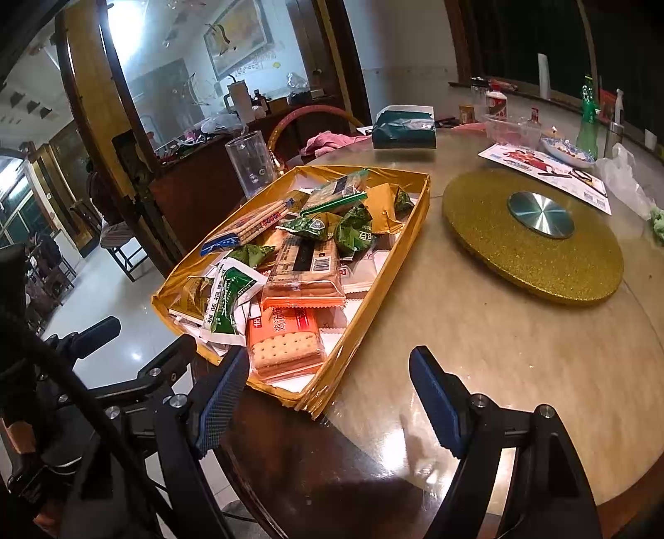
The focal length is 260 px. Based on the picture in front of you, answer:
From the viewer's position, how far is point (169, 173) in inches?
37.18

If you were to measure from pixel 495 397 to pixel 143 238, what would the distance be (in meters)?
1.386

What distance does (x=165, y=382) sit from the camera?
3.98 inches

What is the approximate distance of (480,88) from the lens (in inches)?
20.75

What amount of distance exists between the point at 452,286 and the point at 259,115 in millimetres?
1349

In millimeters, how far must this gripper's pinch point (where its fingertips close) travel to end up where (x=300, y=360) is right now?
62

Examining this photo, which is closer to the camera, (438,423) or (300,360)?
(438,423)

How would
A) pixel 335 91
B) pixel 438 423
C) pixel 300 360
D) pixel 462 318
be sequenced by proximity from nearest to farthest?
pixel 438 423 < pixel 300 360 < pixel 462 318 < pixel 335 91

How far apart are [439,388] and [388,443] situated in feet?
0.413

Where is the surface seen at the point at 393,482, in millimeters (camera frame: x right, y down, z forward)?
(48, 152, 144)

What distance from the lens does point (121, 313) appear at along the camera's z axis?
1.579 metres

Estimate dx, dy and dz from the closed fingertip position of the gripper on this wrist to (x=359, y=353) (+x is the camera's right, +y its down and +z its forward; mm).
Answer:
(27, 31, 103)

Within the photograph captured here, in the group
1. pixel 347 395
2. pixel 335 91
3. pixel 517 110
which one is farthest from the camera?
pixel 335 91

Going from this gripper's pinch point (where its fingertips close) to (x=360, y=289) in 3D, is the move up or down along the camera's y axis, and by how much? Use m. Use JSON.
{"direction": "up", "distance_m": 0.029}

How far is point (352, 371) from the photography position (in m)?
0.221

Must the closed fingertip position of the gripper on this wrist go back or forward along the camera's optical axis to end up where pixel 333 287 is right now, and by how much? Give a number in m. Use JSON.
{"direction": "forward", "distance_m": 0.068}

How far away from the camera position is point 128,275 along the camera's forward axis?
178.5 centimetres

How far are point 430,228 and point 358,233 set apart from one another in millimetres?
154

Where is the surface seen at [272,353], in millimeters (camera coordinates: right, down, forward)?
(-44, 56, 188)

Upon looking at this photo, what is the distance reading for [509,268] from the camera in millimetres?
232

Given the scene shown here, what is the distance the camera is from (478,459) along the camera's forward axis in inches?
1.86

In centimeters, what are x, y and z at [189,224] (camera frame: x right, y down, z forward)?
(-68.3, -27.7, 109.3)

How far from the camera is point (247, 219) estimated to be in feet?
0.913

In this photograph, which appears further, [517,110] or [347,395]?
[517,110]

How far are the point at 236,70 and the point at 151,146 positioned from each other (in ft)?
2.094

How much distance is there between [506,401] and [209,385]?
0.220 m

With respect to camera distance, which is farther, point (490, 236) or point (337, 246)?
point (490, 236)
